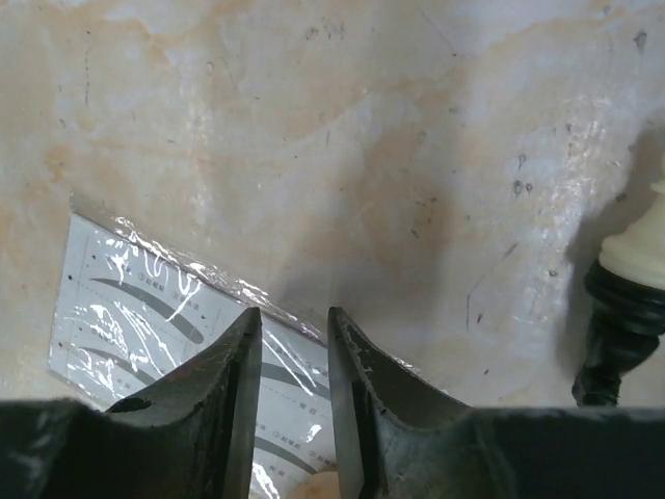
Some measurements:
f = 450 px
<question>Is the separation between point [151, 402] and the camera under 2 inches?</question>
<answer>No</answer>
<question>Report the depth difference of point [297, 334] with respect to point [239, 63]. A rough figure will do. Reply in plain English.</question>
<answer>Point [297, 334] is farther from the camera than point [239, 63] by 1 inch.</answer>
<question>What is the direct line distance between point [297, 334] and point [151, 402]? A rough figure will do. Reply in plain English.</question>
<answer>Measured point to point, point [297, 334] and point [151, 402] are 4 inches apart.</answer>
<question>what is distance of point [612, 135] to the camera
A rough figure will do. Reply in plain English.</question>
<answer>Measured from the camera, point [612, 135] is 5 inches away.</answer>
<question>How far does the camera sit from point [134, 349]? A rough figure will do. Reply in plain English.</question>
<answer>The distance from the camera to point [134, 349] comes out to 7 inches.</answer>
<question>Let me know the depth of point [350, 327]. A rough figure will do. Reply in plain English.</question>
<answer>Seen from the camera, point [350, 327] lies at a depth of 5 inches.</answer>
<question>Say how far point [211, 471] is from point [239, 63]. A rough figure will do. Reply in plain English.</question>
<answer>The segment joining point [211, 471] and point [239, 63] has a length of 4 inches.</answer>
